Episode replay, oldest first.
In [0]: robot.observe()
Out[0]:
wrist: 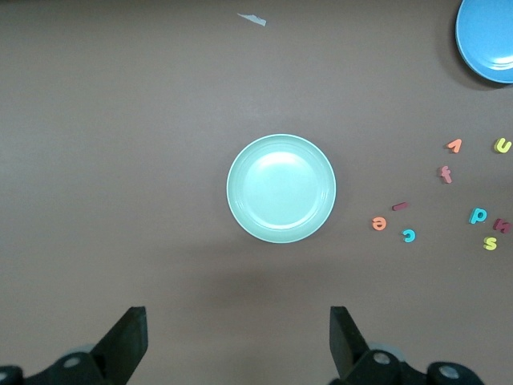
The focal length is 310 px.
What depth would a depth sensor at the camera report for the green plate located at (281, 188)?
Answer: Estimated at 22.7 inches.
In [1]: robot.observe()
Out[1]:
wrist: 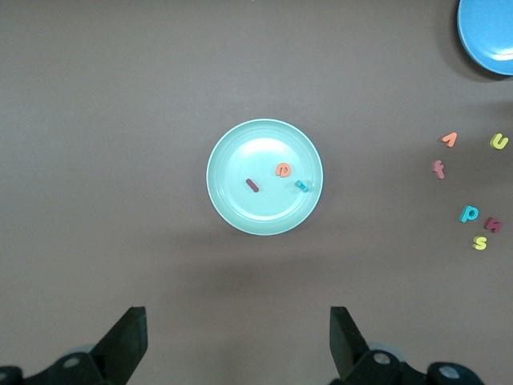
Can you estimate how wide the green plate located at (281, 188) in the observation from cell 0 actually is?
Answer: I'd put it at 7.7 inches.
